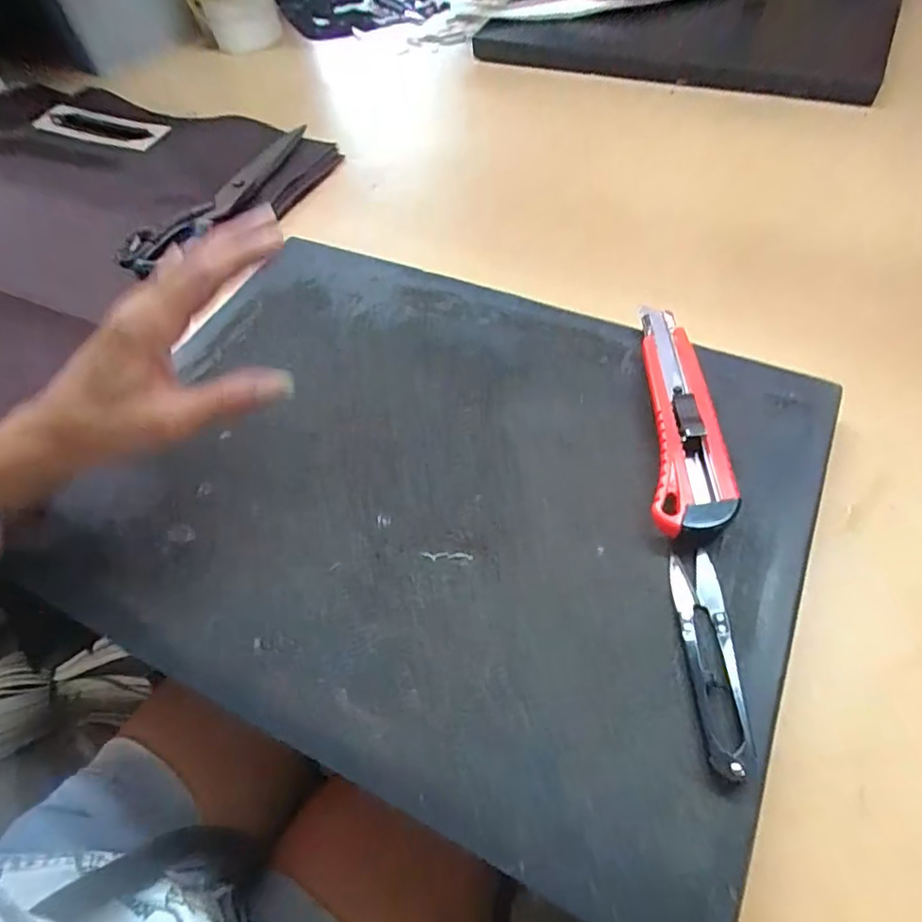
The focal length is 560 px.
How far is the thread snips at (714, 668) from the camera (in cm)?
24.1
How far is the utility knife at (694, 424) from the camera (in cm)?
30.8
